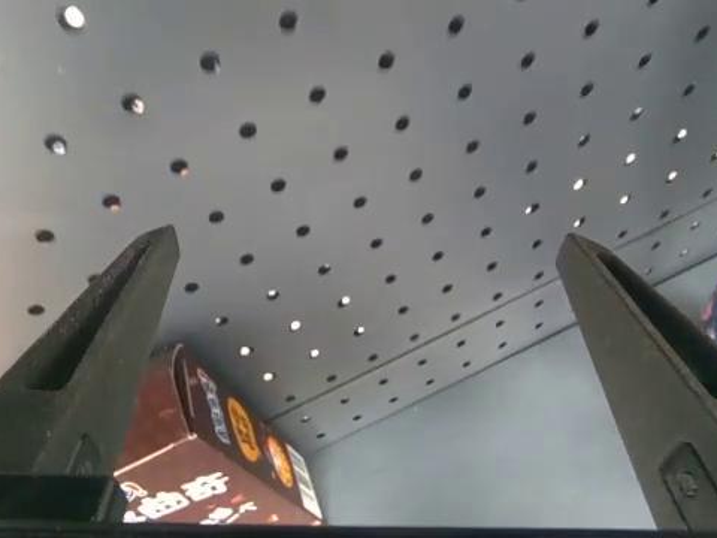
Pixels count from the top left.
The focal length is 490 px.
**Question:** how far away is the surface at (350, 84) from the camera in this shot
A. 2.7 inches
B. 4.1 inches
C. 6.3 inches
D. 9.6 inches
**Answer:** C

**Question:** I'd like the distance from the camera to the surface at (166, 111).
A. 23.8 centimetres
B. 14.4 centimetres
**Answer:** B

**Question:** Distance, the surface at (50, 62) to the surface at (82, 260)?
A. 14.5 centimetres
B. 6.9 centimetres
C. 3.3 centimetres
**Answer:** B

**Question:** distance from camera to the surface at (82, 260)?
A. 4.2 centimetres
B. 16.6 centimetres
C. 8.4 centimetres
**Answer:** B

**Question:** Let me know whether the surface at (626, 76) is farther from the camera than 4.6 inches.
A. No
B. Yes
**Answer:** B

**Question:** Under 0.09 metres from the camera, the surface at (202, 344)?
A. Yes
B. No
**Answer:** B

